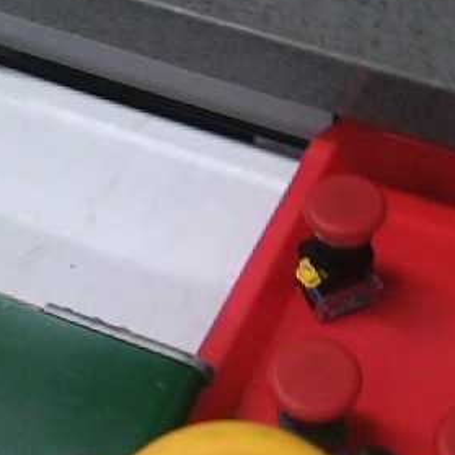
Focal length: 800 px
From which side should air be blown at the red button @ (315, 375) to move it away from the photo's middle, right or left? left
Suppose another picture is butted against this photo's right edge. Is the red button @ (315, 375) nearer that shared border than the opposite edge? yes
